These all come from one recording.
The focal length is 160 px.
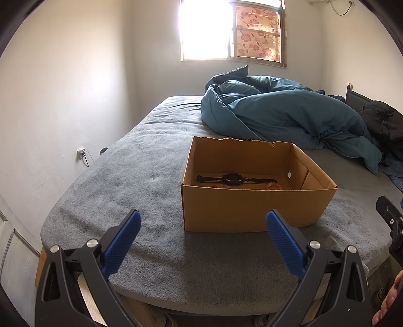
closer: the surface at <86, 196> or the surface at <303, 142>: the surface at <86, 196>
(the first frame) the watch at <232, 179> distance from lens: 41.2cm
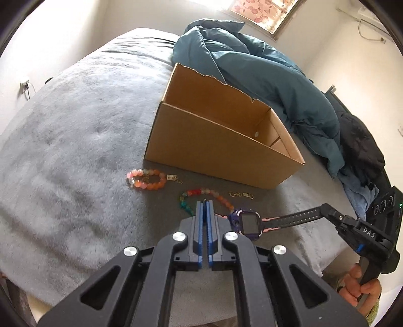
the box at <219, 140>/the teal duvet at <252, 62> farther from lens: the teal duvet
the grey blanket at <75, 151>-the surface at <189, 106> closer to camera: the grey blanket at <75, 151>
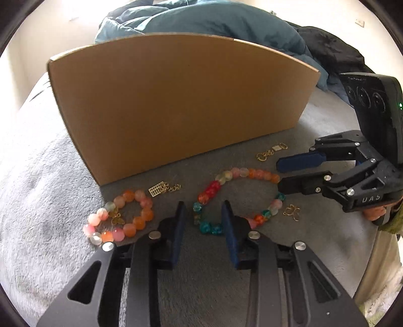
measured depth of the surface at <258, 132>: 18.2cm
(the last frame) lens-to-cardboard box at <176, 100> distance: 9.7cm
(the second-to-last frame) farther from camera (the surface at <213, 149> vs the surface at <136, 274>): the surface at <213, 149>
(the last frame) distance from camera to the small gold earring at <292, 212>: 12.7cm
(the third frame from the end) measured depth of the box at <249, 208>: 24.0cm
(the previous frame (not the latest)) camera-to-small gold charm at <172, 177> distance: 25.7cm
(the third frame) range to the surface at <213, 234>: 10.9cm
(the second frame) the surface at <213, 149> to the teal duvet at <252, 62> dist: 46.4cm
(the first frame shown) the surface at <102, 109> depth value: 127.1cm
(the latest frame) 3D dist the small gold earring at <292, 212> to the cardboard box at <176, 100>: 13.9cm
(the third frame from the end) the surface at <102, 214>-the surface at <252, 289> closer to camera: the surface at <252, 289>
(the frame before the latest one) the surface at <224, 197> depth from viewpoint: 28.4cm
